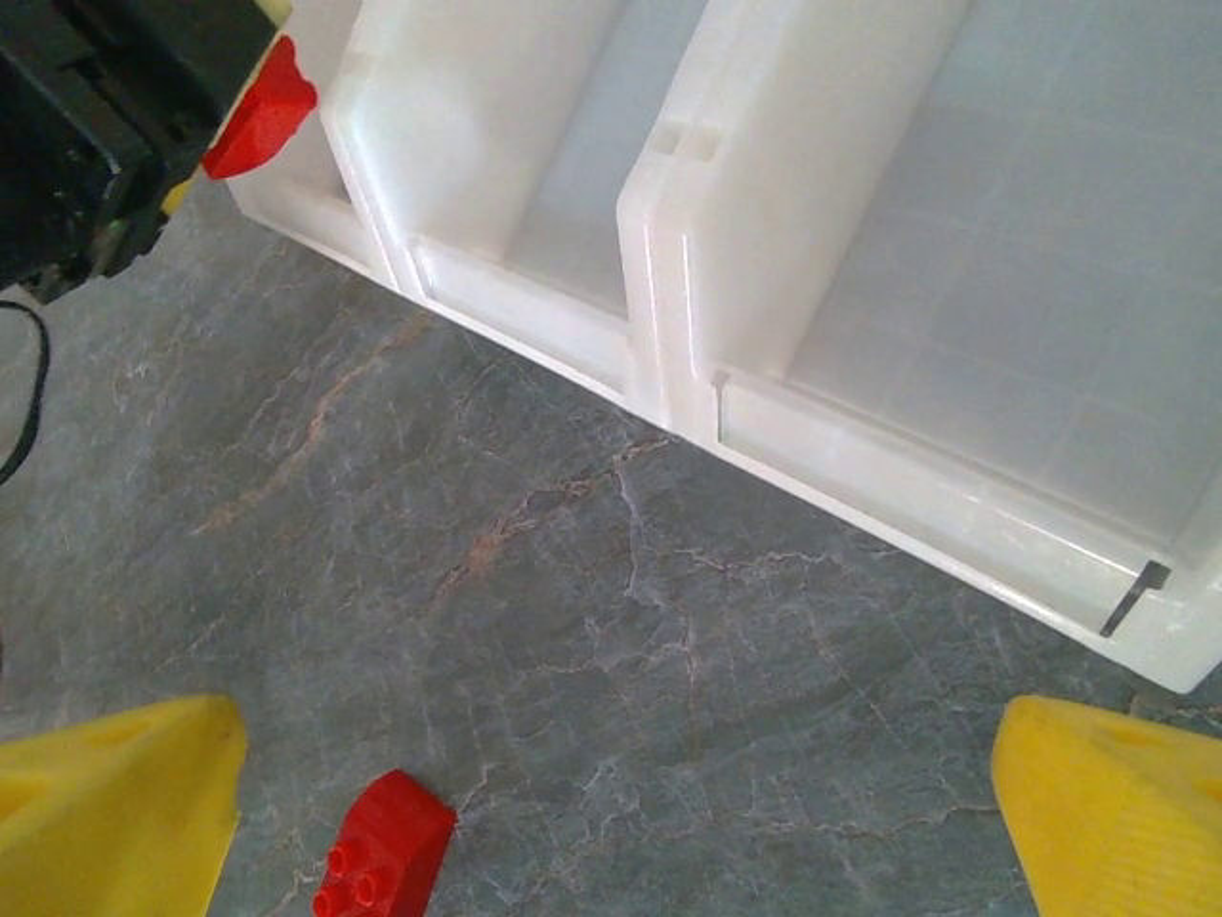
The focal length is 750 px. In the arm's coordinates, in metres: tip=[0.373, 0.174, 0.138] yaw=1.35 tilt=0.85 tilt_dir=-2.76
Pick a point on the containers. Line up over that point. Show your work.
Containers: pixel (898, 488)
Spot straight below the gripper: (872, 672)
Offset right in the picture ≈ 0.017 m
Offset up in the picture ≈ 0.042 m
Picture right, in the arm's axes = (cos(yaw), sin(yaw)) = (cos(1.35), sin(1.35)) = (0.219, 0.976)
Picture up, in the arm's axes = (-sin(yaw), cos(yaw)) = (-0.976, 0.219)
Move = offset right × picture right + offset up × picture up = 0.017 × (0.219, 0.976) + 0.042 × (-0.976, 0.219) = (-0.037, 0.026) m
New position = tip + move = (0.373, 0.174) + (-0.037, 0.026) = (0.336, 0.200) m
Length of the move = √((-0.037)² + 0.026²) = 0.045 m
Already lined up (within 0.02 m)? 0.045 ≥ 0.02, so no
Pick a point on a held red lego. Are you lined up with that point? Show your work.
Held red lego: pixel (258, 106)
Spot straight below the gripper: (872, 672)
Offset right in the picture ≈ -0.133 m
Offset up in the picture ≈ 0.156 m
Picture right, in the arm's axes = (cos(yaw), sin(yaw)) = (cos(1.35), sin(1.35)) = (0.219, 0.976)
Picture up, in the arm's axes = (-sin(yaw), cos(yaw)) = (-0.976, 0.219)
Move = offset right × picture right + offset up × picture up = -0.133 × (0.219, 0.976) + 0.156 × (-0.976, 0.219) = (-0.181, -0.096) m
New position = tip + move = (0.373, 0.174) + (-0.181, -0.096) = (0.192, 0.078) m
Length of the move = √((-0.181)² + (-0.096)²) = 0.205 m
Lined up (within 0.02 m)? 0.205 ≥ 0.02, so no
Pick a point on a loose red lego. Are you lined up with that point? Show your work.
Loose red lego: pixel (382, 847)
Spot straight below the gripper: (872, 672)
Offset right in the picture ≈ -0.156 m
Offset up in the picture ≈ -0.061 m
Picture right, in the arm's axes = (cos(yaw), sin(yaw)) = (cos(1.35), sin(1.35)) = (0.219, 0.976)
Picture up, in the arm's axes = (-sin(yaw), cos(yaw)) = (-0.976, 0.219)
Move = offset right × picture right + offset up × picture up = -0.156 × (0.219, 0.976) + (-0.061) × (-0.976, 0.219) = (0.025, -0.166) m
New position = tip + move = (0.373, 0.174) + (0.025, -0.166) = (0.398, 0.008) m
Length of the move = √(0.025² + (-0.166)²) = 0.168 m
Lined up (within 0.02 m)? 0.168 ≥ 0.02, so no
